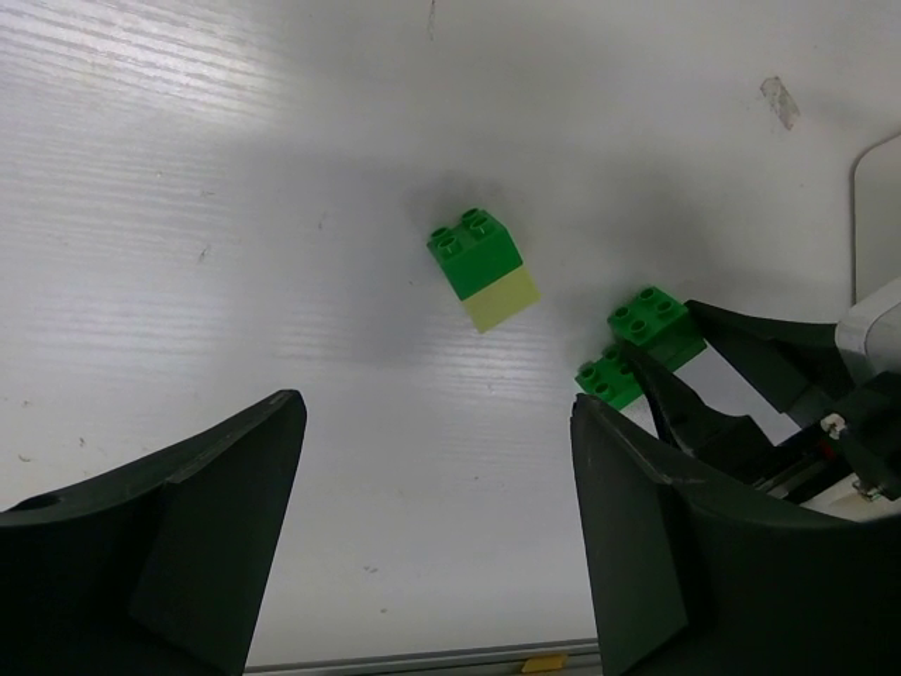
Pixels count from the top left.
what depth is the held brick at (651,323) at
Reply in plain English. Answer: 27.5 cm from the camera.
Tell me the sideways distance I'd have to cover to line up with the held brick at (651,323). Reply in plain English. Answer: Around 10.5 cm to the right.
